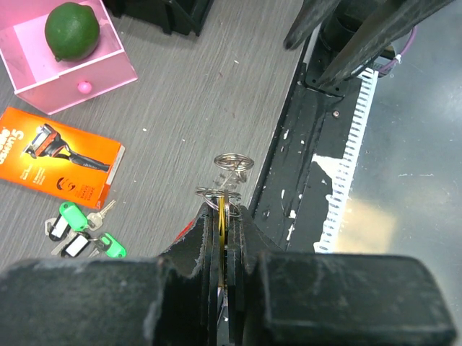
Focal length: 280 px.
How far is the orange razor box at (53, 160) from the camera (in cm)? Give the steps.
Actual span ~ 9.8 cm
Edges: (43, 191), (65, 125)
Span in pixels = sqrt((65 - 43)**2 + (191 - 125)**2) = 70 px
Distance from the camera = focal length * actual span / span in pixels = 280 * 9.8 / 70 = 39.2 cm
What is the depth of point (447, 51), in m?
0.49
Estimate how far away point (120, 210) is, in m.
0.41
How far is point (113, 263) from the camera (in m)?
0.03
